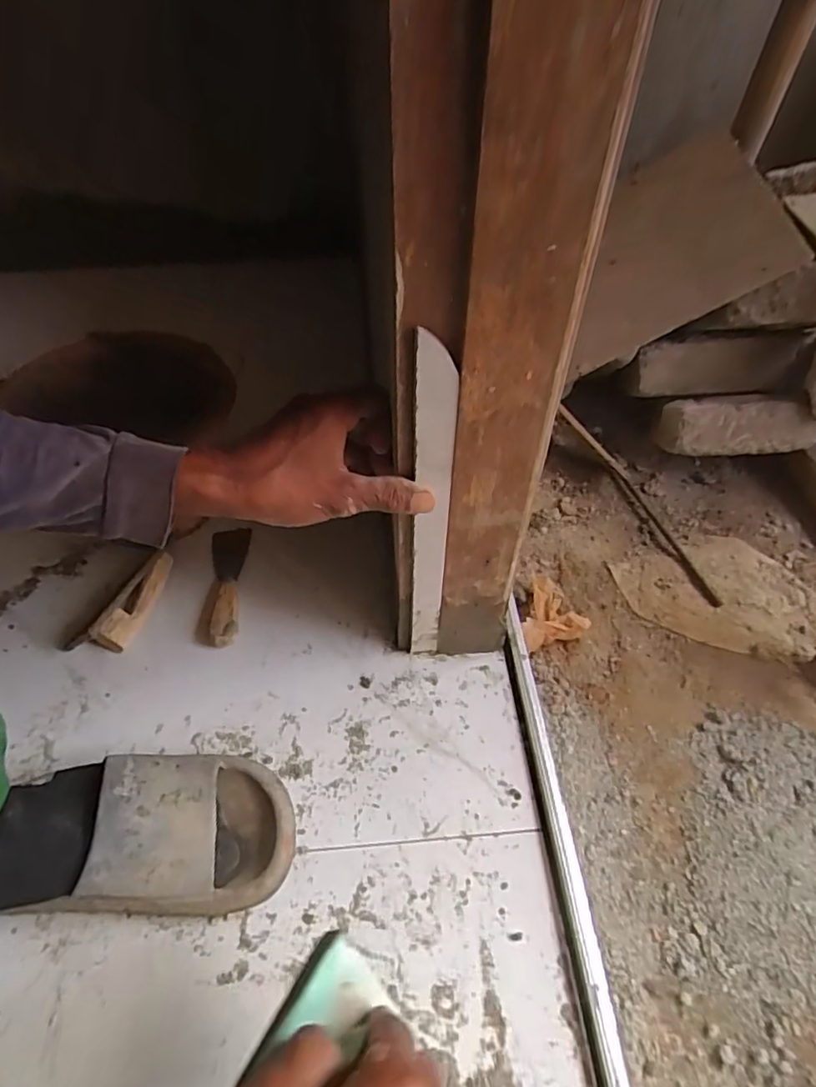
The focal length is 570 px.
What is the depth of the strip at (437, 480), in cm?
45.0
